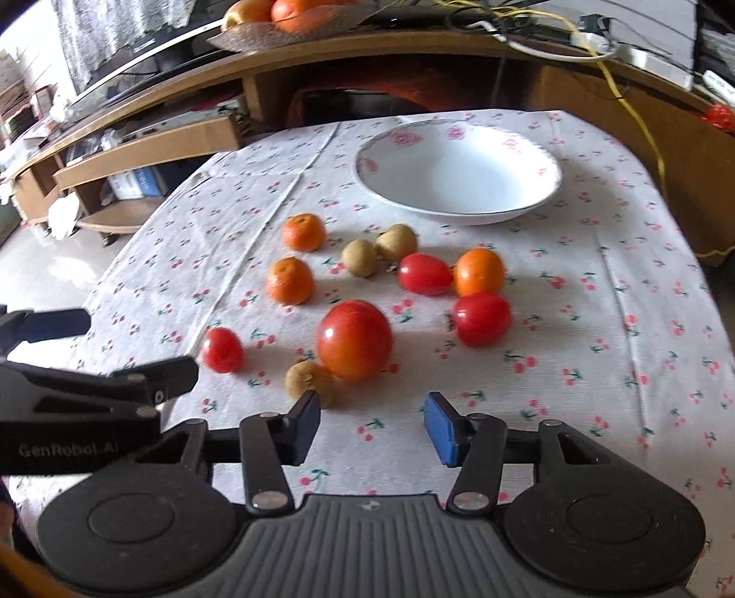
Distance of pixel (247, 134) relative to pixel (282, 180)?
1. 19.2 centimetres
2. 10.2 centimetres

1. 19.2 centimetres

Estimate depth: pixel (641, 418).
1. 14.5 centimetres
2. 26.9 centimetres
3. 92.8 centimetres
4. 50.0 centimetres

1. 14.5 centimetres

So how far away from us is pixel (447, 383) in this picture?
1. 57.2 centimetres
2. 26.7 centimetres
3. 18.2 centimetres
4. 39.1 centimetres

3. 18.2 centimetres

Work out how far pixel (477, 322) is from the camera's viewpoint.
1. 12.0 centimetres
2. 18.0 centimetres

2. 18.0 centimetres

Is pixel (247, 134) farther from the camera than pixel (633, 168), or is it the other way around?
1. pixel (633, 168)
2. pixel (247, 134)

2. pixel (247, 134)

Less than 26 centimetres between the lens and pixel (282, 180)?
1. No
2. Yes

1. No

